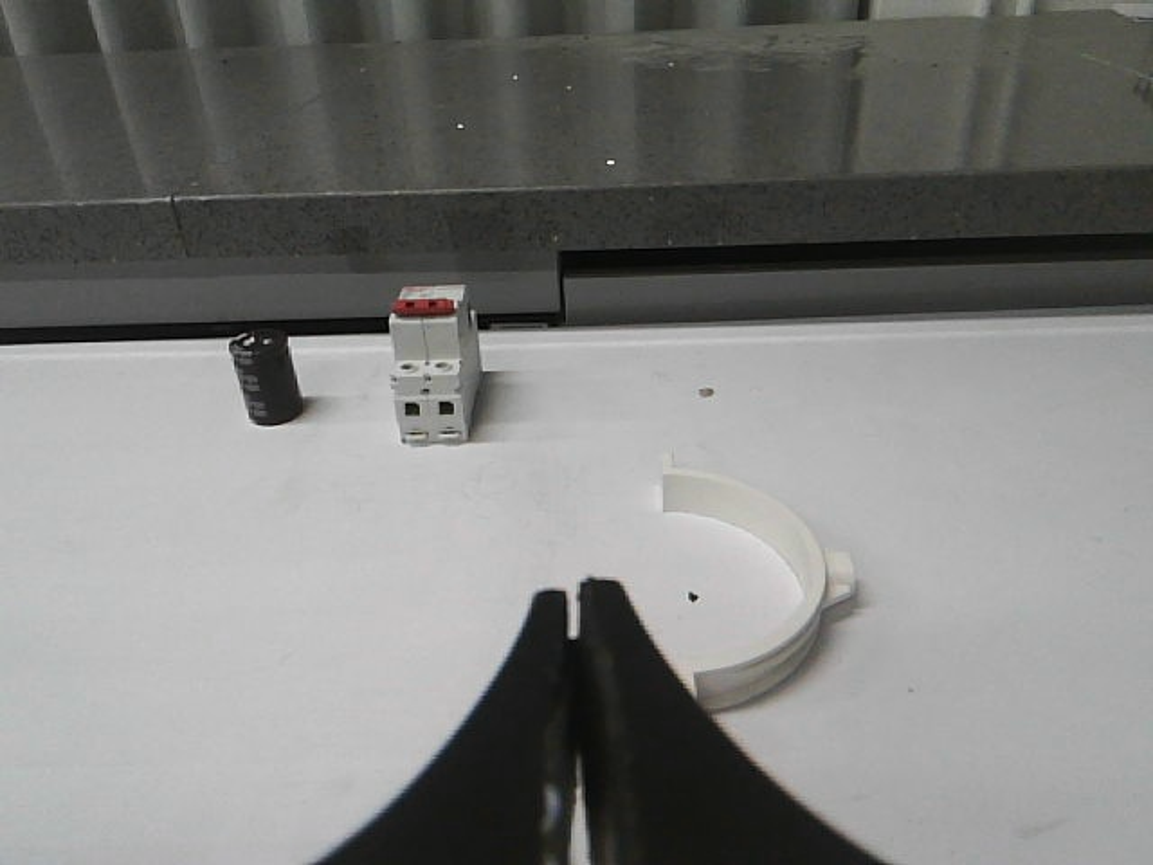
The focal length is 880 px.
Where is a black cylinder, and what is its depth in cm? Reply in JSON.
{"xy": [262, 359], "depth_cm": 47.6}
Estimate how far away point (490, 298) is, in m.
0.587
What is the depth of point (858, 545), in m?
0.389
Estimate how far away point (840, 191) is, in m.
0.517
